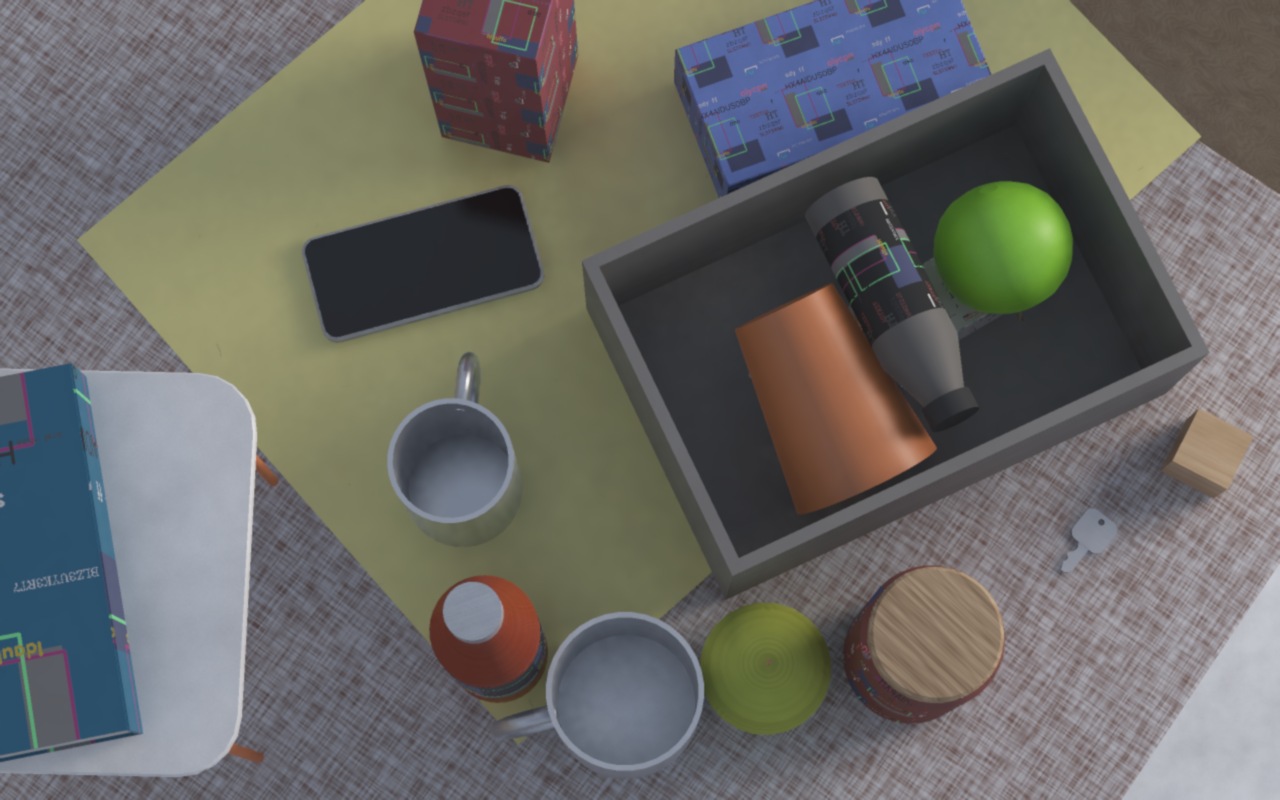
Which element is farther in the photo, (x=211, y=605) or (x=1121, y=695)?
(x=1121, y=695)

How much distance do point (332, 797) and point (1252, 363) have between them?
62.0cm

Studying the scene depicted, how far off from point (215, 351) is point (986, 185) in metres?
0.48

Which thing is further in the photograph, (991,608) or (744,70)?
(744,70)

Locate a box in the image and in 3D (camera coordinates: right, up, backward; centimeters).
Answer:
(499,70), at (-7.9, 18.5, -138.2)

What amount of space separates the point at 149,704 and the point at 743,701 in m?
0.35

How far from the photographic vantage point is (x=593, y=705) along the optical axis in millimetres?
1472

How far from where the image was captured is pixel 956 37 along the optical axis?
4.895ft

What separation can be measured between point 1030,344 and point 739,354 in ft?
0.59

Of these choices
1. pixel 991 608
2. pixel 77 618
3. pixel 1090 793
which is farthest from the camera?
pixel 1090 793

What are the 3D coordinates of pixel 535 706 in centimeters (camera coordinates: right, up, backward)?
(-6.3, -18.4, -147.6)

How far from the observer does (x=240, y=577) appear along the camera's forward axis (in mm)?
1266

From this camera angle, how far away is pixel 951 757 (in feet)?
4.83

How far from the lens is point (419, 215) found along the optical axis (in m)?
1.53

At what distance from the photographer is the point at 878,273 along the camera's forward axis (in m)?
1.40

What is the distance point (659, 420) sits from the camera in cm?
138.7

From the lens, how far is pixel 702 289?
1.52 metres

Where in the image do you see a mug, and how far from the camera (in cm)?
[456, 466], 150.0 cm

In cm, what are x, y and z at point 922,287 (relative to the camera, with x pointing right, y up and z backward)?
(16.1, 6.4, -140.5)
